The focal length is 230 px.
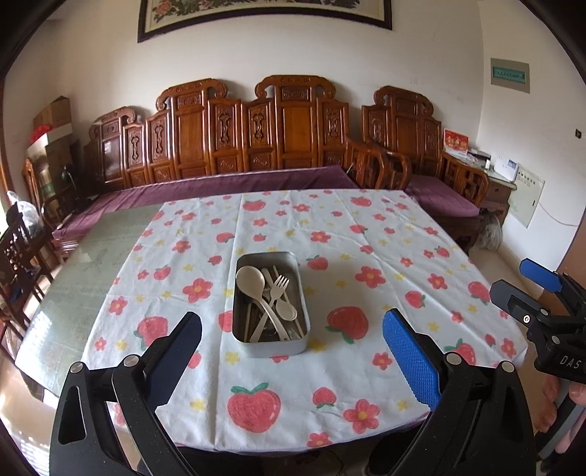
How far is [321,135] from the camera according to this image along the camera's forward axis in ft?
4.33

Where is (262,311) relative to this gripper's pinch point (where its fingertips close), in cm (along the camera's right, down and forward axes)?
(-5.5, 8.0, 27.1)

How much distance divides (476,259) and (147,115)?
8.776 ft

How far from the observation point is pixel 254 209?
0.72m

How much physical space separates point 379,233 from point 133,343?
677 millimetres

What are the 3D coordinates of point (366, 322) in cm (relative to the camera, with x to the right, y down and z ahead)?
(13.8, 13.8, 39.1)

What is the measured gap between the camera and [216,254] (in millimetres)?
548

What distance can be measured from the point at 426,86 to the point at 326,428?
79.28 inches

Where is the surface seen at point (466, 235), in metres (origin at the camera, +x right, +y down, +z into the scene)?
(1.087, -0.085, 1.105)

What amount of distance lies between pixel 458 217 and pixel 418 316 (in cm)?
97.5

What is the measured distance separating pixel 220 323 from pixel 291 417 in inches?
8.37

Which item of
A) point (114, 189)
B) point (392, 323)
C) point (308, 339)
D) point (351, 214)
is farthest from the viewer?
point (114, 189)

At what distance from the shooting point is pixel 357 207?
0.74 metres

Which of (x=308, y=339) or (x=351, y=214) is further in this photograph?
(x=351, y=214)

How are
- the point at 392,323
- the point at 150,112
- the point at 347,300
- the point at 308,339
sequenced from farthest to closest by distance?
the point at 150,112 → the point at 347,300 → the point at 308,339 → the point at 392,323

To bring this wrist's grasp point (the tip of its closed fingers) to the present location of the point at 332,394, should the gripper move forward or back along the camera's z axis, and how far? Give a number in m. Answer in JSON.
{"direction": "forward", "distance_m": 0.157}

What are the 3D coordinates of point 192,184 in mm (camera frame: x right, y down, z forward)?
(-605, -389, 1229)

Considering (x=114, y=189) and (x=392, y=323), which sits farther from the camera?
(x=114, y=189)

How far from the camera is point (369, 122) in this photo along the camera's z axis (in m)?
1.30

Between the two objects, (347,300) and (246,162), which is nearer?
(347,300)

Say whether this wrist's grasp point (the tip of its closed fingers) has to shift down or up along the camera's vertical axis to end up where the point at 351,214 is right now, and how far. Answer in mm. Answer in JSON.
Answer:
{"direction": "up", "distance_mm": 147}

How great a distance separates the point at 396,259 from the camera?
53.2cm

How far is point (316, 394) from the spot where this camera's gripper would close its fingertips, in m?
0.24

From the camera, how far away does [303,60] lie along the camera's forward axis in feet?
3.56

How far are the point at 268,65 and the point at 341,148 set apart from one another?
0.76 meters

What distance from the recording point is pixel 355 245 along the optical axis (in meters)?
0.58

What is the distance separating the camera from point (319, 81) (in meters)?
1.15
